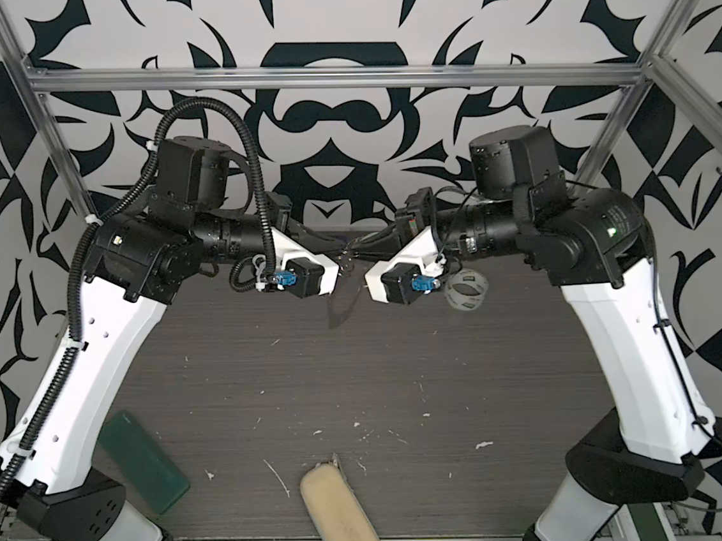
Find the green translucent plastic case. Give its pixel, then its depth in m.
(145, 461), 0.853 m
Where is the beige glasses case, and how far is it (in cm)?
(341, 521), 76.6 cm
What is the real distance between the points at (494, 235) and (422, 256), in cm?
7.3
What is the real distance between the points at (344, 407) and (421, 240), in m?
0.533
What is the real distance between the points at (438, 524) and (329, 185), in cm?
75.7
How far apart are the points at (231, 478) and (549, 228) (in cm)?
68.2
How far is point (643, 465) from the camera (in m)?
0.445
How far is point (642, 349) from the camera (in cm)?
40.8
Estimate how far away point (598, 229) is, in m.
0.392
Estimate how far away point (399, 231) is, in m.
0.502
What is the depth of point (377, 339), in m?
1.037
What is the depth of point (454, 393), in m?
0.958
